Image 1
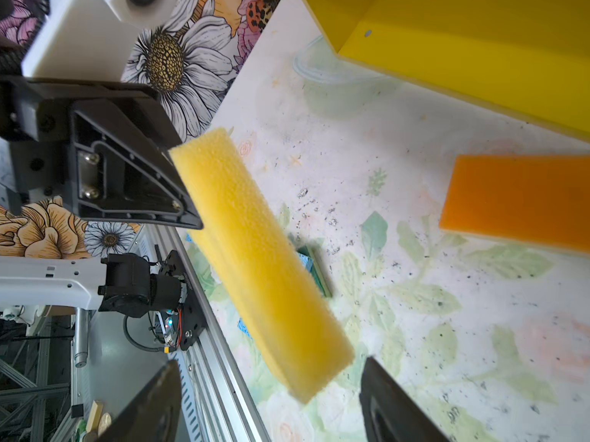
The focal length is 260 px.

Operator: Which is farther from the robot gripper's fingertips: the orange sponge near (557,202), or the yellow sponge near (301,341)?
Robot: The orange sponge
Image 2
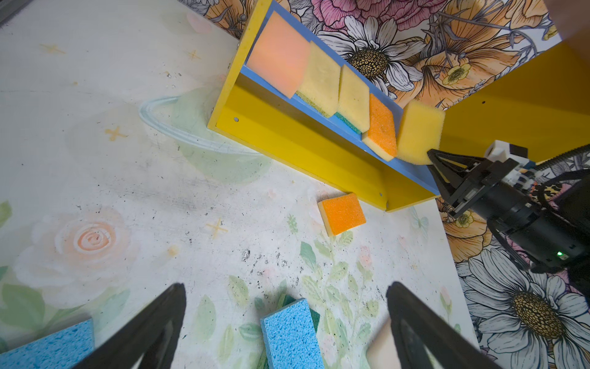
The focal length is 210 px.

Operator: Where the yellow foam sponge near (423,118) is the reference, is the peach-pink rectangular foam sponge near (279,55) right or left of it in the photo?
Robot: Left
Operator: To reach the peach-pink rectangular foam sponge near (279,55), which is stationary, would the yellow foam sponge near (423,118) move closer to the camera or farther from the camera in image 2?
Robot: Closer
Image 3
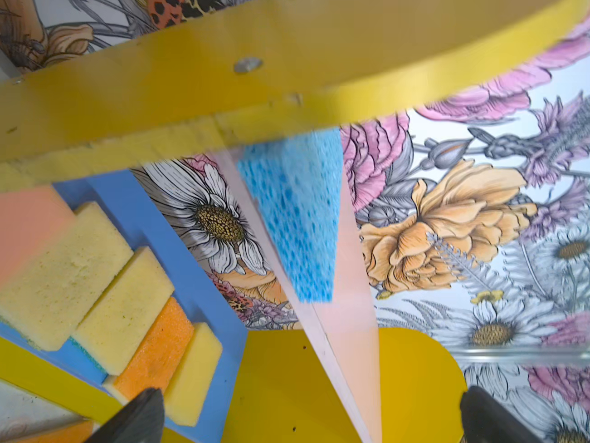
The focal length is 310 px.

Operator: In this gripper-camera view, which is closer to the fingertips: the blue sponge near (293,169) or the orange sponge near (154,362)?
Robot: The blue sponge
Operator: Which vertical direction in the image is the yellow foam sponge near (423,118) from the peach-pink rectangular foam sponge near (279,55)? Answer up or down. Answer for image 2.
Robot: Down
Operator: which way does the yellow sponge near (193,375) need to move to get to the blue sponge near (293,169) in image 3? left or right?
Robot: Right
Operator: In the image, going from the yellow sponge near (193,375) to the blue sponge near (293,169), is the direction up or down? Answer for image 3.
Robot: Up
